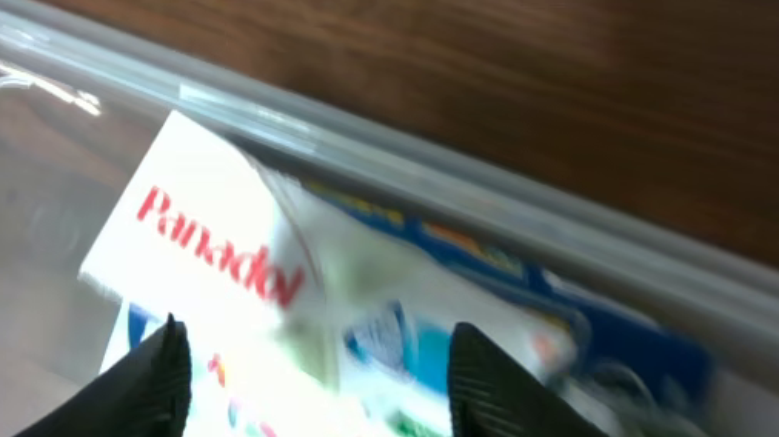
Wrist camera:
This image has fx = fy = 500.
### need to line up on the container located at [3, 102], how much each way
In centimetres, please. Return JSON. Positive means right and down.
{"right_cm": -12.9, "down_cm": -1.6}

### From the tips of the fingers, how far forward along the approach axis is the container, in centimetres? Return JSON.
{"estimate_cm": 12.4}

